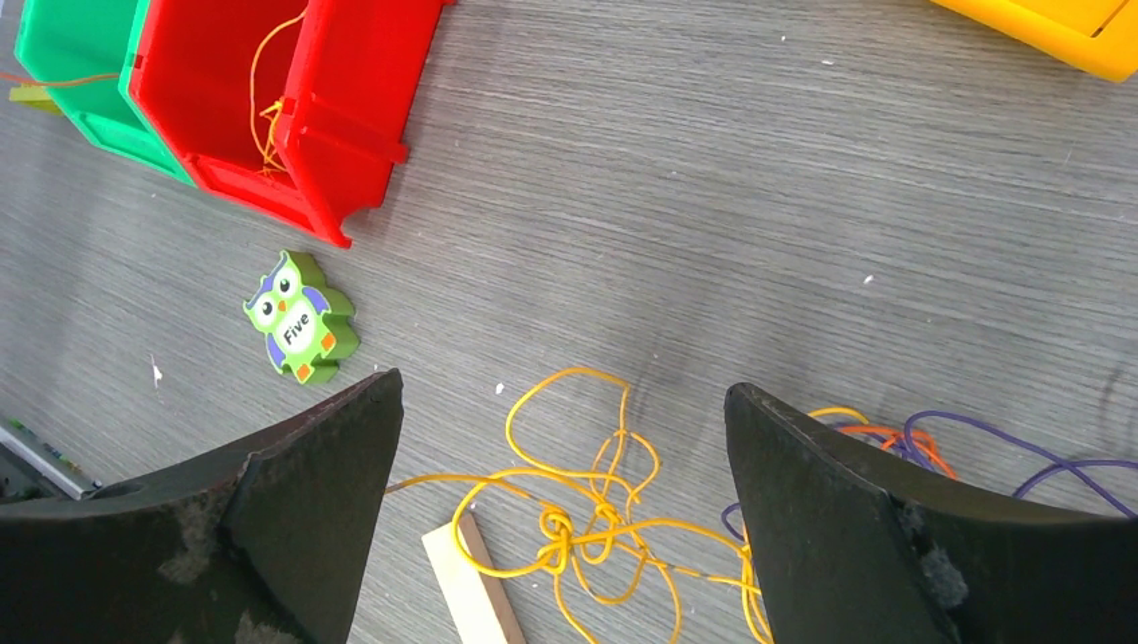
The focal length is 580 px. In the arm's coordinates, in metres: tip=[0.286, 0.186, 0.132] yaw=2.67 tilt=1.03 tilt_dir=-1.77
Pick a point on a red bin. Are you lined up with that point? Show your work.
Red bin: pixel (341, 61)
Where the gripper would land if it went straight down: (675, 383)
Gap right in the image ≈ -0.136 m
Gap up in the image ≈ 0.145 m
Image right, in the arm's axes = (cos(yaw), sin(yaw)) = (cos(2.67), sin(2.67)) = (-0.891, 0.454)
Image up, in the arm's axes = (-sin(yaw), cos(yaw)) = (-0.454, -0.891)
Move = gap right × image right + gap up × image up = -0.136 × (-0.891, 0.454) + 0.145 × (-0.454, -0.891) = (0.055, -0.191) m
Target = tip + move = (0.286, 0.186) + (0.055, -0.191) = (0.341, -0.005) m
Distance to move = √(0.055² + (-0.191)²) = 0.199 m
Lined up (within 0.02 m)? 0.199 ≥ 0.02, so no
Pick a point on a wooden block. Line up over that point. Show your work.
Wooden block: pixel (483, 617)
Where the gripper would land if it went straight down: (675, 383)
Gap right in the image ≈ -0.091 m
Gap up in the image ≈ -0.113 m
Image right, in the arm's axes = (cos(yaw), sin(yaw)) = (cos(2.67), sin(2.67)) = (-0.891, 0.454)
Image up, in the arm's axes = (-sin(yaw), cos(yaw)) = (-0.454, -0.891)
Move = gap right × image right + gap up × image up = -0.091 × (-0.891, 0.454) + (-0.113) × (-0.454, -0.891) = (0.132, 0.059) m
Target = tip + move = (0.286, 0.186) + (0.132, 0.059) = (0.418, 0.245) m
Distance to move = √(0.132² + 0.059²) = 0.145 m
Lined up already (within 0.02 m)? 0.145 ≥ 0.02, so no
